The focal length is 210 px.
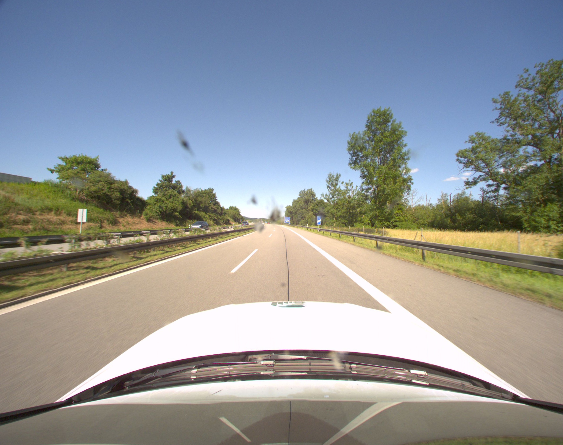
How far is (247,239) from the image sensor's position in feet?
65.8

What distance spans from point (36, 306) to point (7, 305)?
2.07ft

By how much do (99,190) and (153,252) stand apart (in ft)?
94.6

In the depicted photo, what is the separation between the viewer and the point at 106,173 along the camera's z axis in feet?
111

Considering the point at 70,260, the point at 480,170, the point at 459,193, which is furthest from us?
the point at 459,193

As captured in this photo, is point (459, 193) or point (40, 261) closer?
point (40, 261)

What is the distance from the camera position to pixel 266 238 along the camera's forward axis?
2097cm

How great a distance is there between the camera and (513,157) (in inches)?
1241

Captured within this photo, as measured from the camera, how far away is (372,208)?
27004mm

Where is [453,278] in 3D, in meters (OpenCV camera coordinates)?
(4.25, 1.43, 5.33)

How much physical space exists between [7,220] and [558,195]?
61.5 metres

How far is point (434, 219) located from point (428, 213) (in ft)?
10.5

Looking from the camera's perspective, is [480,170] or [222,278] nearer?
[222,278]

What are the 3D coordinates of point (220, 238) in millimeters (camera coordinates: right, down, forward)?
(-6008, 1550, 19565)

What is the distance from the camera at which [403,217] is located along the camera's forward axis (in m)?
50.7

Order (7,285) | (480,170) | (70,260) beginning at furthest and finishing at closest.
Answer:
(480,170), (70,260), (7,285)

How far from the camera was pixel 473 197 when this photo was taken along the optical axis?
187 feet

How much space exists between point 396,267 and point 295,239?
12.9m

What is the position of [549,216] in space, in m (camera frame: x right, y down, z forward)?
(35.50, -0.62, 28.35)

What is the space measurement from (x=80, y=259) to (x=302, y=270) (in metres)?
6.60

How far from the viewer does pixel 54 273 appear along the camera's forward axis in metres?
5.80

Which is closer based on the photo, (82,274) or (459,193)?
(82,274)

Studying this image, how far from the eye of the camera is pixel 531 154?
2881 cm
